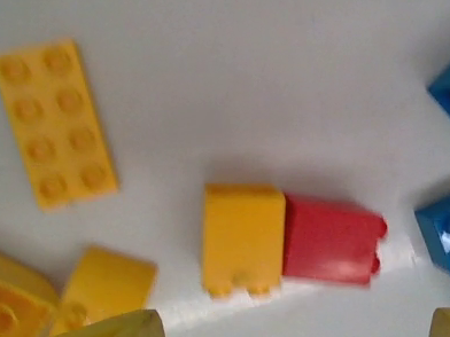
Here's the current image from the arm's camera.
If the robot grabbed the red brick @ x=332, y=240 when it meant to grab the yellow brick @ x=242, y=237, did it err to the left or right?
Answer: Right
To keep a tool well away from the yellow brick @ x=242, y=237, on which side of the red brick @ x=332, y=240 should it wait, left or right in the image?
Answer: Right
